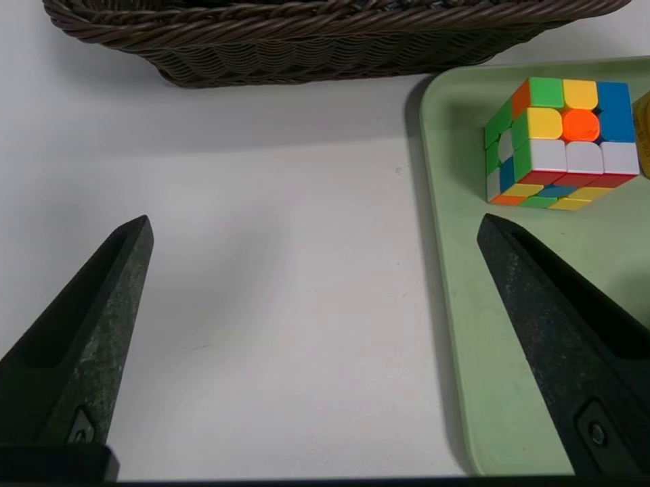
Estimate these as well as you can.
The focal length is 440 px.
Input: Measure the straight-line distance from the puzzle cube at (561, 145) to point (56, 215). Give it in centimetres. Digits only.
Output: 30.5
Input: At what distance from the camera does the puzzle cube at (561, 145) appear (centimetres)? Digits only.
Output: 24.2
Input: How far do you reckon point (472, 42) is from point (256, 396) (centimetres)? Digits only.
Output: 24.2
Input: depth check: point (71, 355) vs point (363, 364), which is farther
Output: point (363, 364)
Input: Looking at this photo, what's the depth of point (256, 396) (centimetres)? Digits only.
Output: 25.5
